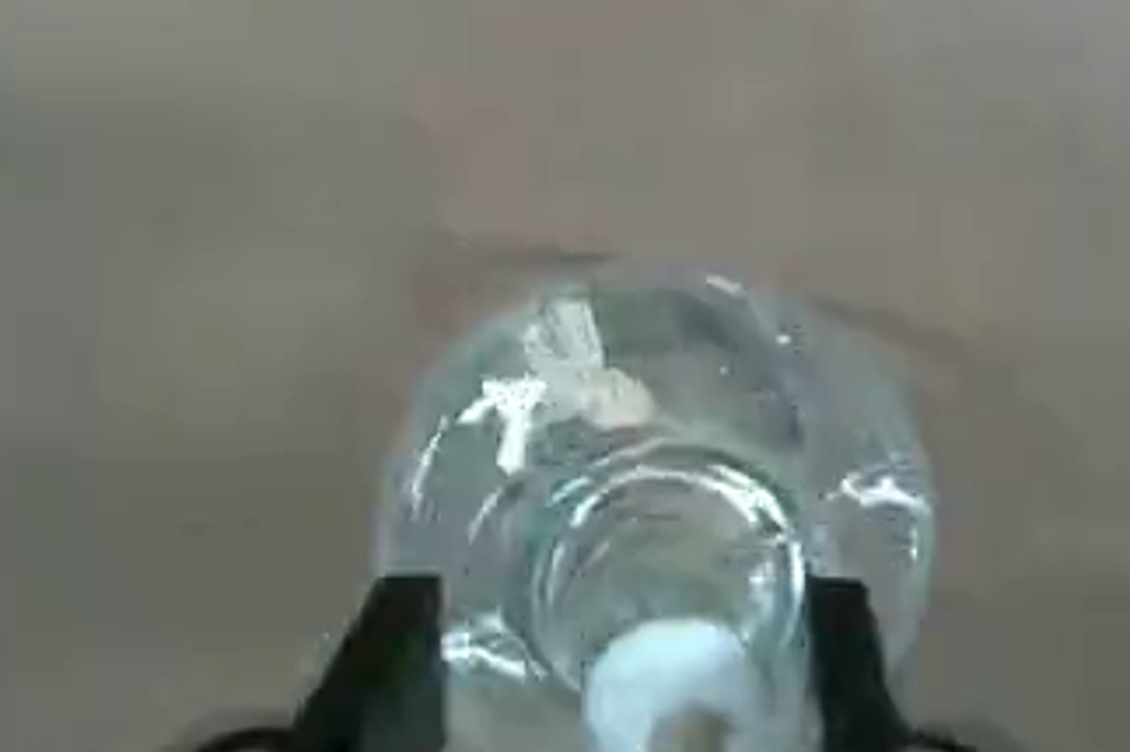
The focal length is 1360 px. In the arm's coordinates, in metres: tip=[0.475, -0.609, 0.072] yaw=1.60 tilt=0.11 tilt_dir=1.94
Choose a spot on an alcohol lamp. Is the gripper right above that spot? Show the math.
Alcohol lamp: pixel (662, 533)
Spot straight below the gripper: (626, 644)
Gap right in the picture ≈ 0.004 m
Gap up in the picture ≈ 0.010 m
Picture right, in the arm's axes = (cos(yaw), sin(yaw)) = (cos(1.60), sin(1.60)) = (-0.029, 1.000)
Picture up, in the arm's axes = (-sin(yaw), cos(yaw)) = (-1.000, -0.029)
Move = gap right * picture right + gap up * picture up = 0.004 * (-0.029, 1.000) + 0.010 * (-1.000, -0.029) = (-0.010, 0.004) m
New position = tip + move = (0.475, -0.609) + (-0.010, 0.004) = (0.465, -0.605) m
Length of the move = sqrt((-0.010)^2 + 0.004^2) = 0.011 m
Lined up (within 0.02 m)? 0.011 < 0.02, so yes
